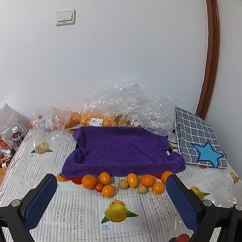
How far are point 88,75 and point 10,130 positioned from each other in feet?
1.534

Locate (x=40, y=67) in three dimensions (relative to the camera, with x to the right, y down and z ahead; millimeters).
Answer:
(-389, -283, 524)

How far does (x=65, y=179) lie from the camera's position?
0.318 m

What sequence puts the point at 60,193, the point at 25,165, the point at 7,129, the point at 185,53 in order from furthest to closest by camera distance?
1. the point at 185,53
2. the point at 7,129
3. the point at 25,165
4. the point at 60,193

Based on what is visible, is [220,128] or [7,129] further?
[220,128]

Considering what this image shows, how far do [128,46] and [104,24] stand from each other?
0.519 ft

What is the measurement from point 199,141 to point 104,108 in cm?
47.0

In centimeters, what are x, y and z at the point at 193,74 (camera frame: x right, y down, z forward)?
(43.7, -28.9, 67.1)

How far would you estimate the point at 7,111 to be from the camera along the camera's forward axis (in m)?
0.446

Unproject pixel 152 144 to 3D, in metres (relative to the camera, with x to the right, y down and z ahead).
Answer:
(0.124, 0.092, 0.505)

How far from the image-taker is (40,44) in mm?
472

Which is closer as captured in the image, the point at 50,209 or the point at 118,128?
the point at 50,209

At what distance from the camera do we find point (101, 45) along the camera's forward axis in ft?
1.781

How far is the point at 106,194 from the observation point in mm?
283

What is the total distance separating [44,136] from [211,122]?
899 mm

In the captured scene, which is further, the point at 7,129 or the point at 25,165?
the point at 7,129

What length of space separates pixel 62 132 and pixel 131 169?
1.069 ft

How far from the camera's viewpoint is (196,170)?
1.299 feet

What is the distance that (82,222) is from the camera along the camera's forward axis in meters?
0.219

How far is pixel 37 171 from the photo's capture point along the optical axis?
32.4cm

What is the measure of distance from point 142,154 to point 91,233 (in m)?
0.311

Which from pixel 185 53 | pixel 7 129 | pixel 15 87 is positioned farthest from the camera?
pixel 185 53

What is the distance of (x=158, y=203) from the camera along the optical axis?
283 mm
